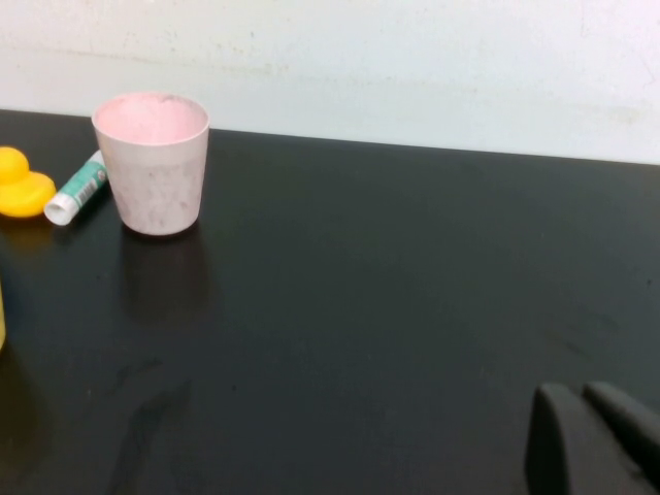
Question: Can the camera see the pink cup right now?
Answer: Yes.

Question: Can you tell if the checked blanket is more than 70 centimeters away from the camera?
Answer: Not found.

